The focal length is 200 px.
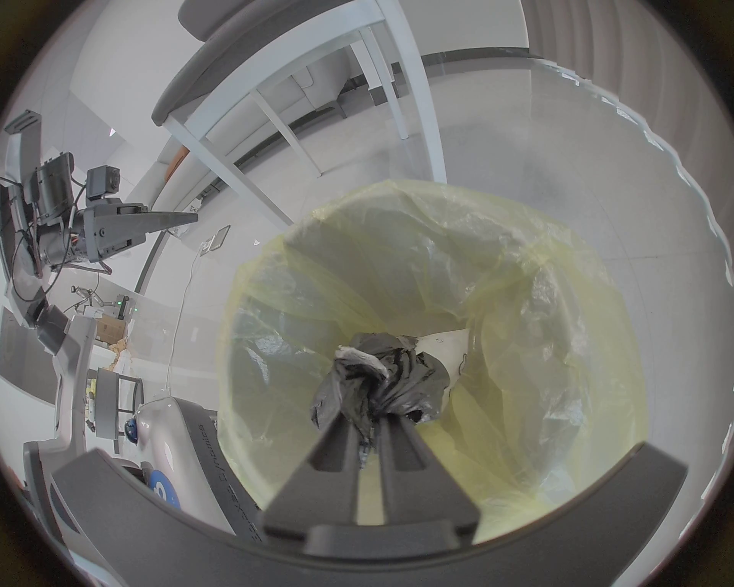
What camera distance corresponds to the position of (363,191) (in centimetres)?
13.4

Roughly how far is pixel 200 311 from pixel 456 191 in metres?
0.933

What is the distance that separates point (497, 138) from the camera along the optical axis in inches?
16.23

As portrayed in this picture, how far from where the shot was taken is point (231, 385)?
121 millimetres

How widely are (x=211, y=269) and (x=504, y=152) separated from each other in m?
1.163

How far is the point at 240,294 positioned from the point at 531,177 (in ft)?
1.916

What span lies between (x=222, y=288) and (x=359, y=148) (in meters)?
0.736

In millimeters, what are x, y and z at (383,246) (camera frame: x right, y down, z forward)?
(14, -39, 162)

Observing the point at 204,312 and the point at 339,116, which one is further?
the point at 339,116

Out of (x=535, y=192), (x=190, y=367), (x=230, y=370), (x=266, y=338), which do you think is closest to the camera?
(x=230, y=370)

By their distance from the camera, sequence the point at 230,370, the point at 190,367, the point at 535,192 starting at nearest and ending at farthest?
the point at 230,370 < the point at 535,192 < the point at 190,367

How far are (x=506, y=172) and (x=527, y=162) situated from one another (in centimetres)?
8.0

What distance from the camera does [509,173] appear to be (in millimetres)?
361

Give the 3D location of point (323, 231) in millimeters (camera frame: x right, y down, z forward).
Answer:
(-35, -51, 157)

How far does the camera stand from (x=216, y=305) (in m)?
0.619

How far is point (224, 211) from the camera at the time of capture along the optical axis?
1011 mm

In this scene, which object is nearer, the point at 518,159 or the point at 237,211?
the point at 518,159

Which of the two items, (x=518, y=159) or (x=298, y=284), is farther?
(x=518, y=159)

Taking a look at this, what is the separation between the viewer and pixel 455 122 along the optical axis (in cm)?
50.6

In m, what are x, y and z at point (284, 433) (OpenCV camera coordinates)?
(-0.064, 0.109, 0.129)

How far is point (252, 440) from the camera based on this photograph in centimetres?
10.5

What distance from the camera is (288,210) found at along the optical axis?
65.8 centimetres

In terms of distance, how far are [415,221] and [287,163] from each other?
3.537 ft
